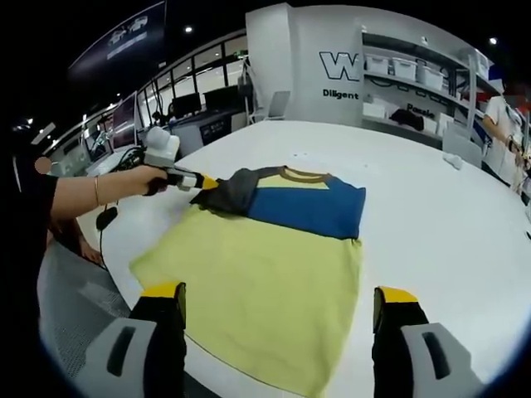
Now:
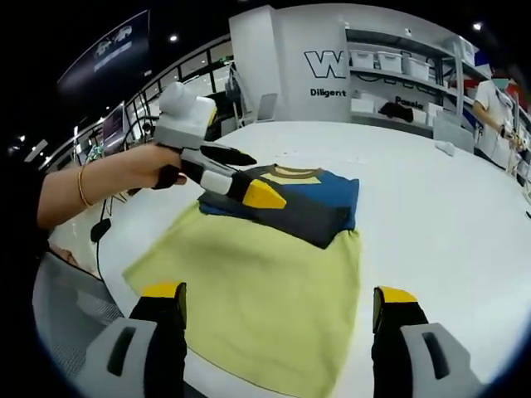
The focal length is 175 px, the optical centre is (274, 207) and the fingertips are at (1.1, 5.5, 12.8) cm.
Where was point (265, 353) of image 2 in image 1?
[264, 348]
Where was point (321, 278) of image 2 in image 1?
[322, 281]
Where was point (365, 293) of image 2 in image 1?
[363, 298]
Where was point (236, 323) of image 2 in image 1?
[237, 319]
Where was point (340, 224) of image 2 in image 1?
[345, 231]
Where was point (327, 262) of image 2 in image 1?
[329, 267]
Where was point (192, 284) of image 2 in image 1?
[197, 279]
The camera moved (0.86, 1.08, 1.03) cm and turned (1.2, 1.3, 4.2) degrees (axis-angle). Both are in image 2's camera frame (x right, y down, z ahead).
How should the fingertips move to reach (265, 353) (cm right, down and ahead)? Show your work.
Match in image 1: (264, 348)
Lens distortion: too large to triangulate
Estimated depth: about 13.3 cm
Right of the camera: about -0.9 cm
Down from the camera: about 15.1 cm
Offset = (right, down, depth) - fingertips = (-0.9, 15.1, 13.3) - (1.1, 5.5, 12.8) = (-2.0, 9.6, 0.5) cm
Between the fingers? no
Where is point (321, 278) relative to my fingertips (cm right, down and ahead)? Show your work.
Match in image 1: (322, 281)
Lens distortion: small
Without the rotation = (322, 281) rotated by (-1.2, -1.3, -4.2) degrees = (324, 281)
Disparity in x = 324 - 321 = 3 px, too small to triangulate
Estimated depth: about 19.9 cm
Right of the camera: about 5.8 cm
Down from the camera: about 8.8 cm
Offset = (right, down, depth) - fingertips = (5.8, 8.8, 19.9) - (1.1, 5.5, 12.8) = (4.7, 3.3, 7.1) cm
Between the fingers? no
